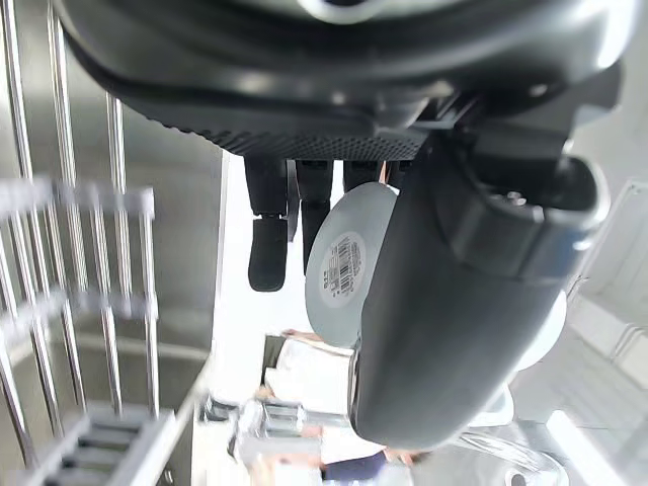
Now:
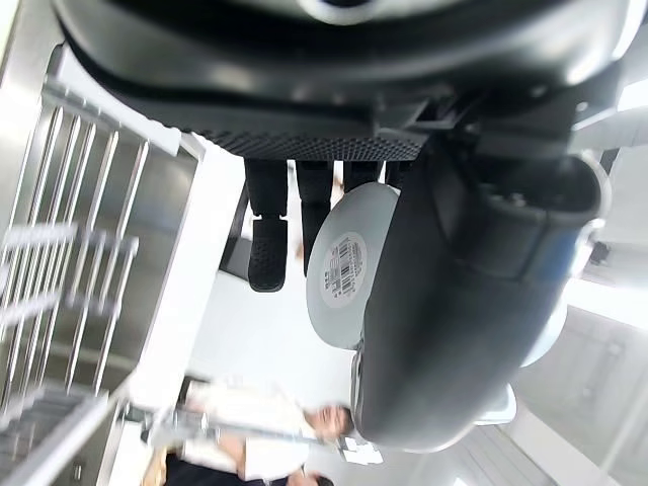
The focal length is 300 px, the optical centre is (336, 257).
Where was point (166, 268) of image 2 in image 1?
[216, 229]
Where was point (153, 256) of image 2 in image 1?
[195, 214]
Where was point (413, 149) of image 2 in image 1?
on the gripper
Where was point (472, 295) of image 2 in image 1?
on the gripper
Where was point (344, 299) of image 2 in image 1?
moved
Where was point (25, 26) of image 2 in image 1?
out of view
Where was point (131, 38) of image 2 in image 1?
on the gripper
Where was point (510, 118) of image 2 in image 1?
on the gripper
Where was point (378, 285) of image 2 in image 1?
on the gripper
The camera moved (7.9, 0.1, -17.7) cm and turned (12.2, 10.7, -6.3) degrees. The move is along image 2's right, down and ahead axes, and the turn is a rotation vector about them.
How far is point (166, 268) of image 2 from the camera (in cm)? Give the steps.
Match in image 1: (216, 229)
Lens distortion: small
With the camera's turn undone = (216, 229) rotated by (-12.2, -10.7, 6.3) degrees = (146, 276)
Parallax in x = 146 - 166 = -20 px
Pixels from centre = 146 - 336 = -190 px
Depth = (focal length * move right - pixels from centre * move ahead) / parallax = (300 * 7.9 - (-190) * (-17.7)) / (-20) = (2370 - 3363) / (-20) = -993 / (-20) = 49.6 cm
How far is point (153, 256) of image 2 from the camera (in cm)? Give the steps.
Match in image 1: (195, 214)
Lens distortion: small
With the camera's turn undone = (195, 214) rotated by (-12.2, -10.7, 6.3) degrees = (125, 257)
Parallax in x = 125 - 153 = -28 px
Pixels from centre = 125 - 336 = -211 px
Depth = (focal length * move right - pixels from centre * move ahead) / parallax = (300 * 7.9 - (-211) * (-17.7)) / (-28) = (2370 - 3734.7) / (-28) = -1364.7 / (-28) = 48.7 cm
